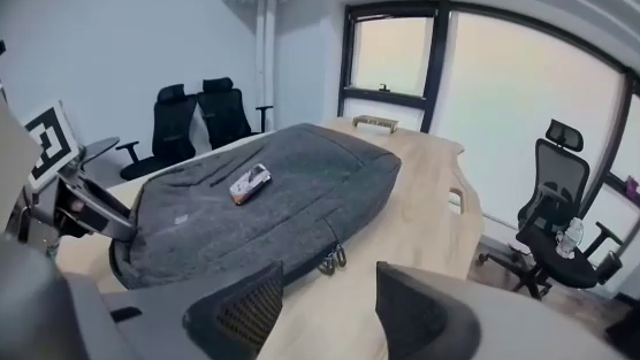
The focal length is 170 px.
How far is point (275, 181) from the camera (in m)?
0.262
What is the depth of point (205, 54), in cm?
131.1
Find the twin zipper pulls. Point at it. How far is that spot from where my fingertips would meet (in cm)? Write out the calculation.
Where the fingertips would meet: at (318, 261), depth ≈ 10.7 cm
Twin zipper pulls: at (333, 257), depth ≈ 18.8 cm
Forward = object depth - fingertip depth = 18.8 - 10.7 = 8.1 cm
Right of the fingertips ≈ 1.1 cm
Down from the fingertips ≈ 3.5 cm
Total distance = sqrt(forward^2 + right^2 + down^2) = sqrt(8.1^2 + 1.1^2 + 3.5^2) = 8.9 cm
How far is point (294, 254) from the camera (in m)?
0.167
